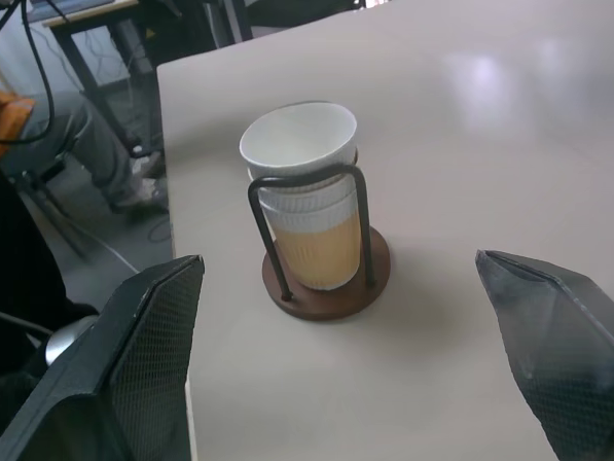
Given the spot at (x=373, y=295) and the spot at (x=192, y=61), return the one farther from the camera.
the spot at (x=192, y=61)

Given the spot at (x=118, y=300) and the spot at (x=172, y=120), return the one farther from the camera.
the spot at (x=172, y=120)

Given the spot at (x=63, y=360) and the spot at (x=315, y=278), return the one farther from the camera.
the spot at (x=315, y=278)

How far away does the spot at (x=416, y=249) sit from the point where this was shot?
32.2 centimetres

